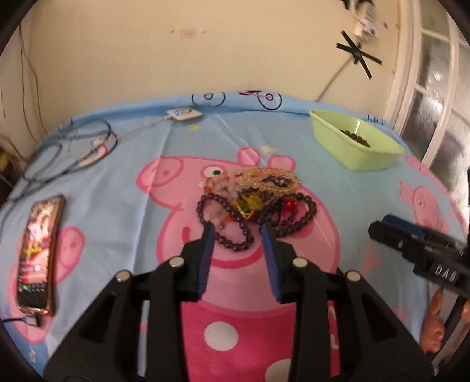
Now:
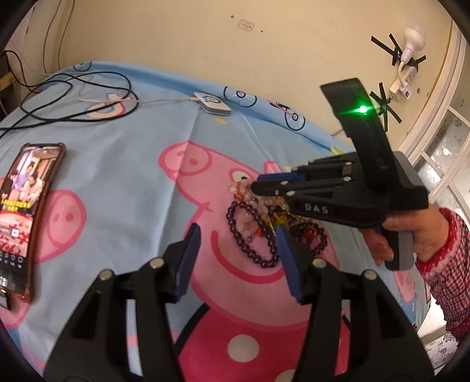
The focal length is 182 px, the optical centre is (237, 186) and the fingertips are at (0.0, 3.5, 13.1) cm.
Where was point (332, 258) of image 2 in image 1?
[326, 223]
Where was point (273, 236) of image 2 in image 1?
[244, 218]
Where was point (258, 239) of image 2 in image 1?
[230, 224]
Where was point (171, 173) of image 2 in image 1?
[146, 188]
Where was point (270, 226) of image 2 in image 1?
[238, 209]
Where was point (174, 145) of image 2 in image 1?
[149, 163]
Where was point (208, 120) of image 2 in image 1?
[182, 131]
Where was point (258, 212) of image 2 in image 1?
[228, 198]
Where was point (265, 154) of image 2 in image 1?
[240, 142]
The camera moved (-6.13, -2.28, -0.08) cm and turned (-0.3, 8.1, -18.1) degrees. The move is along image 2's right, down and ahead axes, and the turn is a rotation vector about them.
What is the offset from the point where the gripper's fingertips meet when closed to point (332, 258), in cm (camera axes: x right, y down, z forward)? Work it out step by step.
In image 1: (326, 223)
Lens distortion: too large to triangulate
Depth ≈ 18.6 cm
Right of the camera ≈ 11.6 cm
Down from the camera ≈ 8.8 cm
Offset = (right, down, depth) - fingertips = (11.6, 8.8, 18.6) - (0.0, 3.5, 13.1) = (11.6, 5.3, 5.5) cm
Would the fingertips close on that exact spot? no
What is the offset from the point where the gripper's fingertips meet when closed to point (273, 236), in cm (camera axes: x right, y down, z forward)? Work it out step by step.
In image 1: (244, 218)
Lens distortion: small
With the camera's turn undone = (244, 218) rotated by (0.3, -8.1, 18.1) degrees = (208, 214)
Disparity in x = 208 - 273 = -65 px
Pixels from centre = 208 - 237 = -29 px
Depth = (focal length × move right - pixels from centre × move ahead) / disparity = (182 × (-6.13) - (-29) × (-0.08)) / (-65) = (-1115.66 - 2.32) / (-65) = -1117.98 / (-65) = 17.2 cm
Right of the camera ≈ 3.6 cm
Down from the camera ≈ 5.0 cm
Offset = (right, down, depth) - fingertips = (3.6, 5.0, 17.2) - (0.0, 3.5, 13.1) = (3.6, 1.5, 4.1) cm
Would the fingertips close on that exact spot? no
